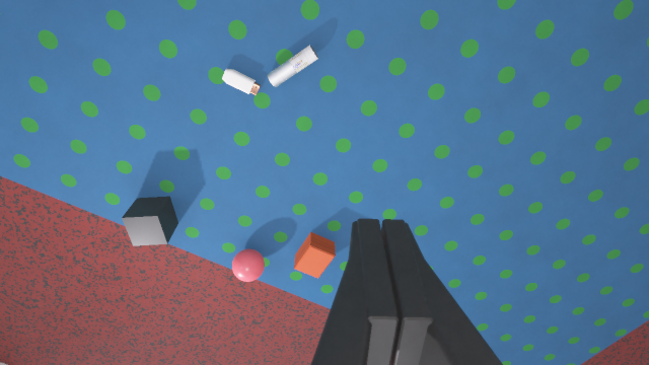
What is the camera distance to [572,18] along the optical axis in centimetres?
34.0

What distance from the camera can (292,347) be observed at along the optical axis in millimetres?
1525

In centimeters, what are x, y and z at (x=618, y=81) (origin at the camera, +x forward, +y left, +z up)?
(37.1, -29.3, 10.1)

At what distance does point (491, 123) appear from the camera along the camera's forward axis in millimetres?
391

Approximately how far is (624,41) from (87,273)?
153.3cm

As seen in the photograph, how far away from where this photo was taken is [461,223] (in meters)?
0.458

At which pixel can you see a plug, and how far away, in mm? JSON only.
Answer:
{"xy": [240, 81], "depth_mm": 357}

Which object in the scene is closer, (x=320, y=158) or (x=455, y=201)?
(x=320, y=158)

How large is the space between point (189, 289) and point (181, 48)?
1.180 metres

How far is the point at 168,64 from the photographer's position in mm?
356

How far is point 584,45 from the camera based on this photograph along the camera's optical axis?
1.156ft

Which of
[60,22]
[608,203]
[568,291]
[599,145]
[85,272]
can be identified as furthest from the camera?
[85,272]

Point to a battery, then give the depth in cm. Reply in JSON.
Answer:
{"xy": [292, 66], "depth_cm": 34.4}

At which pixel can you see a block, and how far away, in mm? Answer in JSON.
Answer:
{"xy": [314, 254], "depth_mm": 444}

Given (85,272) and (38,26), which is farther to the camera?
(85,272)

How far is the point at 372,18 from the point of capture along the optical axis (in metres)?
0.338

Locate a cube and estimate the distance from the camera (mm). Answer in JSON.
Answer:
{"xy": [150, 221], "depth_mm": 402}

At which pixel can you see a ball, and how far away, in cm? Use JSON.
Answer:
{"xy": [247, 265], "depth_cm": 44.2}

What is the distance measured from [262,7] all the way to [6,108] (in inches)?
11.12

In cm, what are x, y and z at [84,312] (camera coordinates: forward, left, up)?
(140.3, 90.8, -49.3)

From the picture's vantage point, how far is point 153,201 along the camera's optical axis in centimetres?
42.4

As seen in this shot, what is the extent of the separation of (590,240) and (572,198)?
0.080m
